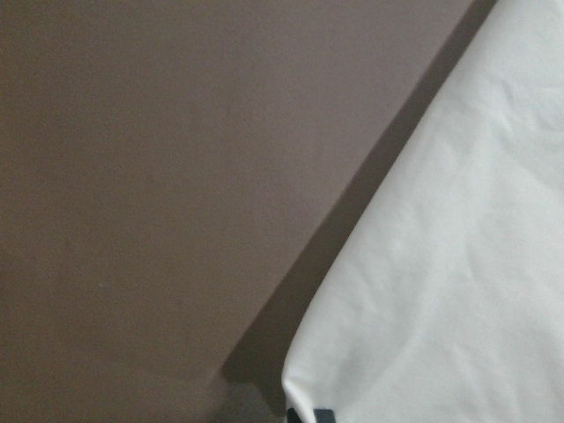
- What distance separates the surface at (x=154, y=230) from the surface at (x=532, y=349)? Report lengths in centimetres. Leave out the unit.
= 16.1
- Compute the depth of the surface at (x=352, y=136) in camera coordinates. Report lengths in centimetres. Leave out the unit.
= 16.6
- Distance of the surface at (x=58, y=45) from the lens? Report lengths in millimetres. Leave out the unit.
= 152
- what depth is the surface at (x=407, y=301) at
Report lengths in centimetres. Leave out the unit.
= 16.4
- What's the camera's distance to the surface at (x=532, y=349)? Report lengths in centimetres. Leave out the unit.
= 17.0
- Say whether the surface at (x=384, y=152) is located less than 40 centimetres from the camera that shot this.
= Yes.
